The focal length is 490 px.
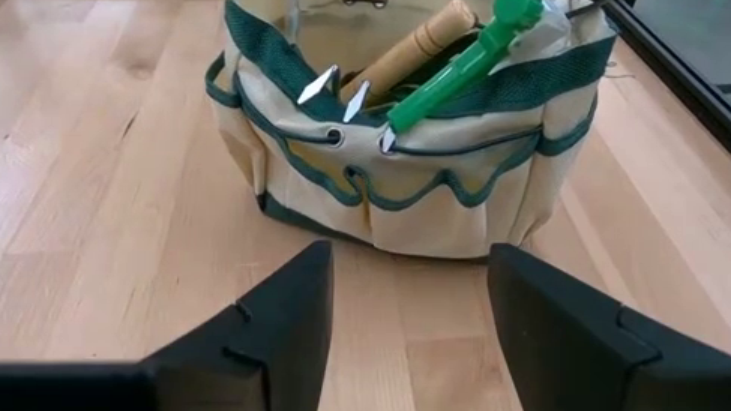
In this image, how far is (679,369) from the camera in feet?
0.183

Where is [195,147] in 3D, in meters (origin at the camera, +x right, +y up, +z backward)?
(-0.128, 0.044, -0.366)

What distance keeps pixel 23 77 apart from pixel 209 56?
0.523ft

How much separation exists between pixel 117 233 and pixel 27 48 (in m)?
0.276

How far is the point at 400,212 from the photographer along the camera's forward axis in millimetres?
247

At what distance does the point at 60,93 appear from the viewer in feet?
1.339

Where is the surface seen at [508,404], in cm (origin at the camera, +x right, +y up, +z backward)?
(7.1, -9.8, -24.2)

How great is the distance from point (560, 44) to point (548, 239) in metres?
0.152

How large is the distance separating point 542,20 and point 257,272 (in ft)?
0.668

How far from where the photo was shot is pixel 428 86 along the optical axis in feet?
0.689

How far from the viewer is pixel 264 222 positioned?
1.044 feet

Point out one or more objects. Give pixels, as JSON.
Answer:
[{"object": "wooden-handled trowel", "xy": [410, 48]}]

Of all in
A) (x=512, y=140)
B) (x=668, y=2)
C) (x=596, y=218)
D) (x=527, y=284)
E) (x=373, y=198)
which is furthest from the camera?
(x=668, y=2)

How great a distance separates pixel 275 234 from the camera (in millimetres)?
312

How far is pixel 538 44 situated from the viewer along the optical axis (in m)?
0.201

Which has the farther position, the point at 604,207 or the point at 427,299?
the point at 604,207

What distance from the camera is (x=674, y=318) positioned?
0.278 metres

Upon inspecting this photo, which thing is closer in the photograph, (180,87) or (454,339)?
(454,339)
